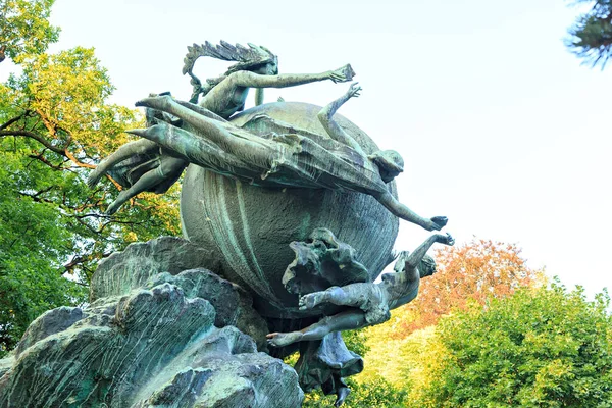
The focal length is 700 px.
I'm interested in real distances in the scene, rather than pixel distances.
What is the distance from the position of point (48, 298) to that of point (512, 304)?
1007 cm

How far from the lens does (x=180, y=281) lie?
5.21m

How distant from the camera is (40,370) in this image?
4.09 metres

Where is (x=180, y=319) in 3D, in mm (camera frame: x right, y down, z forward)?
(-814, 748, 4539)

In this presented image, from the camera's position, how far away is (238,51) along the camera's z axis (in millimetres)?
6258

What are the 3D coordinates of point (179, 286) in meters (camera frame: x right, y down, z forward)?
(-0.93, 0.60, 5.16)

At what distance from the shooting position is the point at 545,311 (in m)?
15.3

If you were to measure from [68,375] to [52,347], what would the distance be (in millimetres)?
203

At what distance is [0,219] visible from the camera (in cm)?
1238

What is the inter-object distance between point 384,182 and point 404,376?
67.6 ft

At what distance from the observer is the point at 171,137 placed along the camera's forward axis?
17.1 ft

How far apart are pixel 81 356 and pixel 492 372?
12.0m

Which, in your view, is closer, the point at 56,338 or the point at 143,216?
the point at 56,338

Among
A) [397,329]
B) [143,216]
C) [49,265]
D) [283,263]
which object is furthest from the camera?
[397,329]

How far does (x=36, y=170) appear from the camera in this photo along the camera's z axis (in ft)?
49.3

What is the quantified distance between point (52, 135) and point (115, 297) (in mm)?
11038

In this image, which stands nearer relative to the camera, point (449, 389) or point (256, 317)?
point (256, 317)

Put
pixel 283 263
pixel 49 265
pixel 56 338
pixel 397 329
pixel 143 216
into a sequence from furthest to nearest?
pixel 397 329 > pixel 143 216 > pixel 49 265 > pixel 283 263 > pixel 56 338

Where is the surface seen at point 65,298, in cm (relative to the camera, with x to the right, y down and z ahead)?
(-418, 164, 1222)

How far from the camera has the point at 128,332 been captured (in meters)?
4.31

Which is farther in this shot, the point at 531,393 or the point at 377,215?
the point at 531,393

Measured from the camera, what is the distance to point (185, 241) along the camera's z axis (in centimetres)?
579

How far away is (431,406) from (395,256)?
35.7 ft
